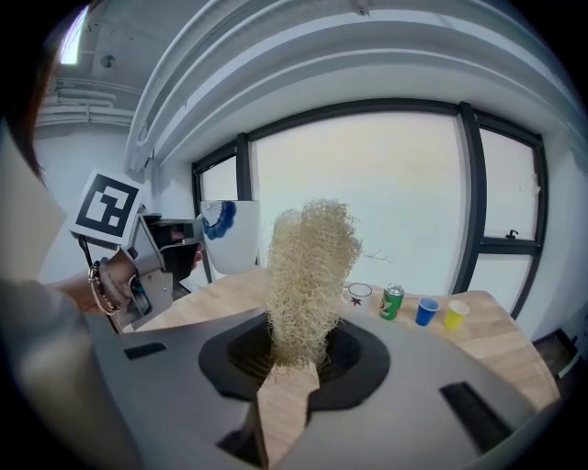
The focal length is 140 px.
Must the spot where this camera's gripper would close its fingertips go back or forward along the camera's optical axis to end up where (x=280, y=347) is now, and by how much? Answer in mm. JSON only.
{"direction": "back", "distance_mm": 25}

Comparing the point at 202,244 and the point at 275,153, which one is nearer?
the point at 202,244

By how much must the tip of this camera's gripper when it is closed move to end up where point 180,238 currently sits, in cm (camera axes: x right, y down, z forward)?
(-14.3, -5.1, 4.4)

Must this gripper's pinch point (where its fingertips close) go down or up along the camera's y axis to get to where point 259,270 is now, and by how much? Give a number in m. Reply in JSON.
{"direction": "down", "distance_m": 0.156}

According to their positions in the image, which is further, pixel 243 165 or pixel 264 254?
pixel 264 254

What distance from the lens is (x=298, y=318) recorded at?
3.20 inches

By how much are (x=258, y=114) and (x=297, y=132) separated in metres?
0.313

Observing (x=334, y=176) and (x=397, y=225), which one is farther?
(x=334, y=176)

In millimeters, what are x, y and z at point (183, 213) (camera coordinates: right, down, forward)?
(-1393, -289, 1436)

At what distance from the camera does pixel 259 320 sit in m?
0.079

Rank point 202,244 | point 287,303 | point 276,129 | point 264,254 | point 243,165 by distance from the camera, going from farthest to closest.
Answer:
point 264,254, point 243,165, point 276,129, point 202,244, point 287,303

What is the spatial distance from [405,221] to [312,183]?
661 mm

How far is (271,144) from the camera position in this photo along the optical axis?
1019mm

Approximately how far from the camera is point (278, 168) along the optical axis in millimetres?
1037

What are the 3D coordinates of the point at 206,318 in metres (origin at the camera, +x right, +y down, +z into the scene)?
(-0.329, 0.301, 0.416)

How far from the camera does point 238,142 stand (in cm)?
104.2

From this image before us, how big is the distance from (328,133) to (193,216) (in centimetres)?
175.6

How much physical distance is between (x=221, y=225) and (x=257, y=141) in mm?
1270

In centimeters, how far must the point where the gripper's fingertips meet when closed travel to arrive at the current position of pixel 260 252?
124.4

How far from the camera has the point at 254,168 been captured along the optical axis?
44.64 inches

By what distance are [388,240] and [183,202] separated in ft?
6.953

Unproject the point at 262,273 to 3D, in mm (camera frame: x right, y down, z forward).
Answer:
(-195, 215, 790)

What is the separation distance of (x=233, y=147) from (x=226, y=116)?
377 millimetres

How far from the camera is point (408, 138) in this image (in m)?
0.600

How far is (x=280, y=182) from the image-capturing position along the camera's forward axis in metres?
1.054

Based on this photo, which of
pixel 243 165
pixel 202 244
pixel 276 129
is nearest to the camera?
pixel 202 244

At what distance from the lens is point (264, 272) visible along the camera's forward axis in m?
0.803
